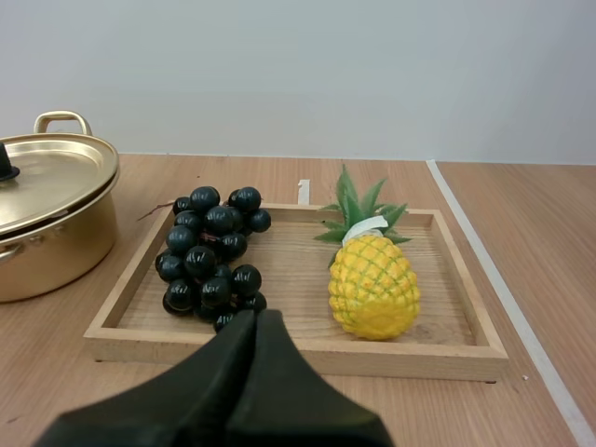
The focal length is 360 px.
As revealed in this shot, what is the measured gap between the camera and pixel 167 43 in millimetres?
406

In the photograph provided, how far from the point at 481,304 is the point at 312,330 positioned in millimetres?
118

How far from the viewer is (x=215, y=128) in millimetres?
465

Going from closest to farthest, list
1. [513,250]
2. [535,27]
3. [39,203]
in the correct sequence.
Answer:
[39,203], [513,250], [535,27]

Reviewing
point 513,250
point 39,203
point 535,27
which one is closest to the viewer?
point 39,203

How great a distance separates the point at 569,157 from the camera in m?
0.47

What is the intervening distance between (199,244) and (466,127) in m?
0.36

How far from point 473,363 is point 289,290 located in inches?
5.27

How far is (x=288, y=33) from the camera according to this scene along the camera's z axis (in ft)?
1.30

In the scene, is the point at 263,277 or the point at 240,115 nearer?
the point at 263,277

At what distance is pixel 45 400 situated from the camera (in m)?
0.21

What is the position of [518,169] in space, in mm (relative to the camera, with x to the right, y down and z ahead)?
(281, -75, 462)

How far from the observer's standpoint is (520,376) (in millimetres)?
231

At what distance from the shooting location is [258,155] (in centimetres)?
48.4

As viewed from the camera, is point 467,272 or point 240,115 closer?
point 467,272

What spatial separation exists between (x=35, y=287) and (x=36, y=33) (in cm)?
31.1

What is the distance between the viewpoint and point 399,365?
0.22 meters

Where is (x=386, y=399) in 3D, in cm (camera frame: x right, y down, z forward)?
(5.3, 10.5, 21.8)

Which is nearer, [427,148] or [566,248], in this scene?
[566,248]

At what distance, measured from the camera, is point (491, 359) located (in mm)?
216

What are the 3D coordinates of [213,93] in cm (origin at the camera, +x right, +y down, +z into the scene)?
(-10.5, -16.3, 43.8)

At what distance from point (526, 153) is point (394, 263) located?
362 mm

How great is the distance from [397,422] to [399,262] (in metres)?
0.09
